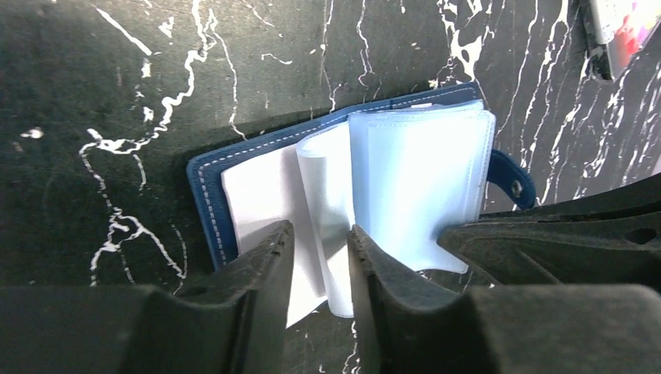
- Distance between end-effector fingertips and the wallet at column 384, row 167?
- 41 millimetres
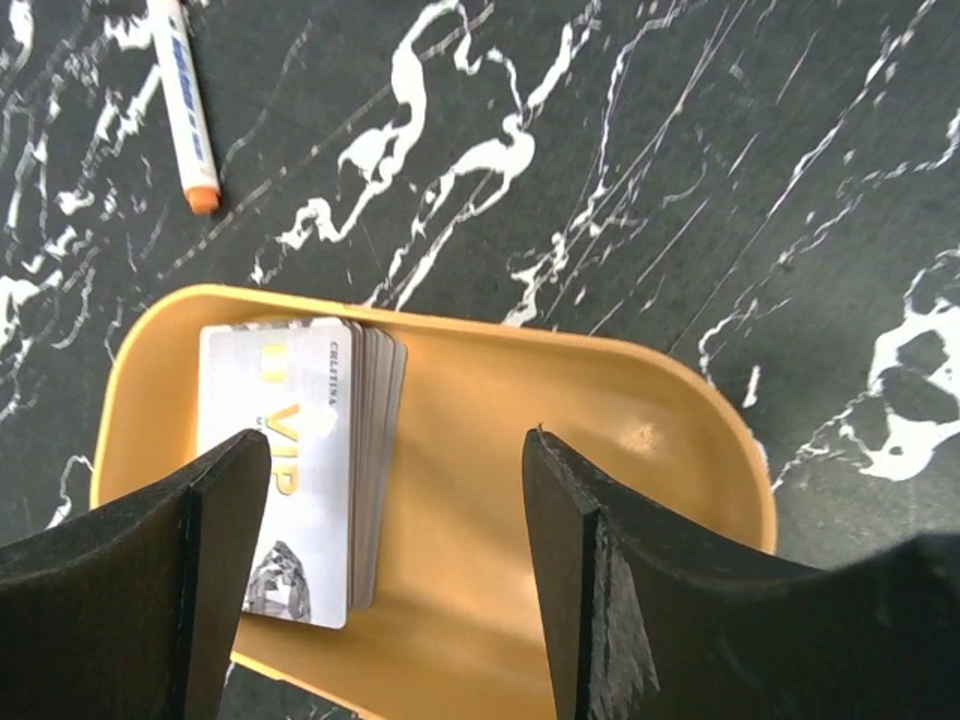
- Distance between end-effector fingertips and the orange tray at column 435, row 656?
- 76 millimetres
